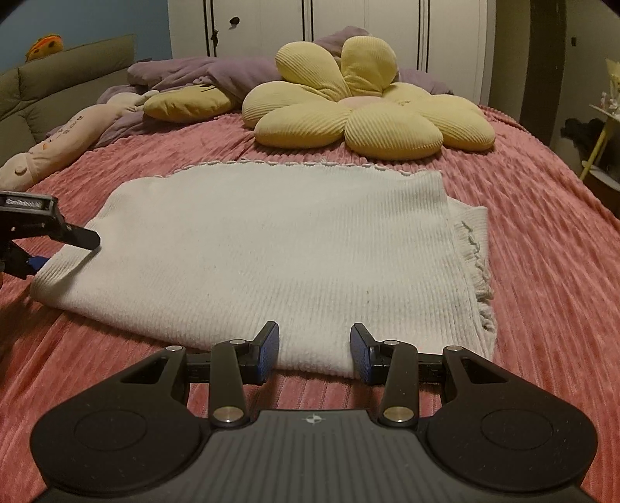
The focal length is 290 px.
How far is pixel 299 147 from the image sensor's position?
16.96 inches

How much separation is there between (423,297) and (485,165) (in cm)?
30.4

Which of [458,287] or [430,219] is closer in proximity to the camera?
[458,287]

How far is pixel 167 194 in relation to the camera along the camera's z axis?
29.5 centimetres

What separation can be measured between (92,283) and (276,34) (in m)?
2.206

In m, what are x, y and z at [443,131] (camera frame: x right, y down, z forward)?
(0.216, -0.216, 0.411)

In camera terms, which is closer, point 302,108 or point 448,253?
point 448,253

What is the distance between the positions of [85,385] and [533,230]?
16.74 inches

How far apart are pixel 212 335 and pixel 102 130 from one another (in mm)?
927

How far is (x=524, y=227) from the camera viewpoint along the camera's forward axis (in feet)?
0.811

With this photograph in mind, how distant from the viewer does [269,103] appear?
52.6cm

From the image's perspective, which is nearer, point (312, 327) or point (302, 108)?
point (312, 327)

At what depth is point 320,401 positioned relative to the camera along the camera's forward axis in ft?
0.458

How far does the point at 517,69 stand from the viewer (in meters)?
2.272

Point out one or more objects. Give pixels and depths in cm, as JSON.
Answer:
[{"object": "yellow flower cushion", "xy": [360, 116], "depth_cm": 41.4}, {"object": "pink bedspread", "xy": [542, 240], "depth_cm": 23.0}, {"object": "white knit garment", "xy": [271, 240], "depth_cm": 23.1}]

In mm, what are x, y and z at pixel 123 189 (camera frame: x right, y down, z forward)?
(-235, -90, 293)

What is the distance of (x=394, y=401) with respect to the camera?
0.061 metres

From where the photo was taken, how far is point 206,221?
25.1 cm
